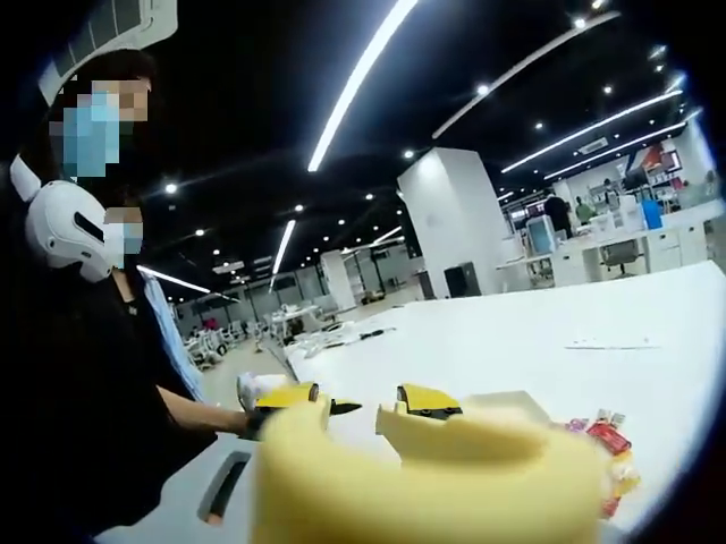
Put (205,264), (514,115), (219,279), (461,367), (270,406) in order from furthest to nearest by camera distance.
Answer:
(219,279)
(205,264)
(514,115)
(461,367)
(270,406)

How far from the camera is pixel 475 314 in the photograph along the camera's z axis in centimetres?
108.8

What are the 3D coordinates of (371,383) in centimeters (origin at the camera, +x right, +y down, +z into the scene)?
(4.1, 34.7, 73.4)

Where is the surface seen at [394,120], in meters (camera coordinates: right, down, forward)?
(0.432, -1.929, 2.452)

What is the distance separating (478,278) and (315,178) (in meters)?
2.634

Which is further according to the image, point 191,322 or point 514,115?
point 191,322

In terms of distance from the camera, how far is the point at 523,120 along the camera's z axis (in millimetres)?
2533

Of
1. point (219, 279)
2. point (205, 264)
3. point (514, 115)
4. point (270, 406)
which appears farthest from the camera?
point (219, 279)

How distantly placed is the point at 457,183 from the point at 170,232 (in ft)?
14.693

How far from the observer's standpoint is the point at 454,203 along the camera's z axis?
286.4 cm

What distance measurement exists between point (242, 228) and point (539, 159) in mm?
6352

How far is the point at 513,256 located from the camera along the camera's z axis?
2359 millimetres

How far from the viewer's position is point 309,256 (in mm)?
5251

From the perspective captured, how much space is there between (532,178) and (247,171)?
598.6cm

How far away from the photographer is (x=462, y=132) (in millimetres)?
2844

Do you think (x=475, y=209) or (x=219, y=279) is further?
(x=219, y=279)

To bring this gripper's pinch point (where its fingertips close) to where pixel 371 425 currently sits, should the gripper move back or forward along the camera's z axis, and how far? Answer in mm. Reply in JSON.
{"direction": "forward", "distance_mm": 358}

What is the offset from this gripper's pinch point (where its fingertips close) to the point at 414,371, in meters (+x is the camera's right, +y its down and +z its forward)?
(0.169, 0.246, 0.595)

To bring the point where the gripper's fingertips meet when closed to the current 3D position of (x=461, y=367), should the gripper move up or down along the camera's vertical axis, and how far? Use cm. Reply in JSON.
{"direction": "down", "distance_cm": 20.9}

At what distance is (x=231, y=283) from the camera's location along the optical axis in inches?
201.49

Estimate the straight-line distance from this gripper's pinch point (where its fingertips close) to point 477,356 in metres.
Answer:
0.665

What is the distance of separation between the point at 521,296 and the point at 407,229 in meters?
3.145

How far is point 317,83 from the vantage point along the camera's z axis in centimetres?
166.9

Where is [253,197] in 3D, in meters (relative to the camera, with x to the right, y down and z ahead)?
(-1.569, -1.201, 3.189)

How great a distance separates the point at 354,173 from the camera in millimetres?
3424

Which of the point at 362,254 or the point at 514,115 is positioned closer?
the point at 514,115

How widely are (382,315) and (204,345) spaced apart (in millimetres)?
4639
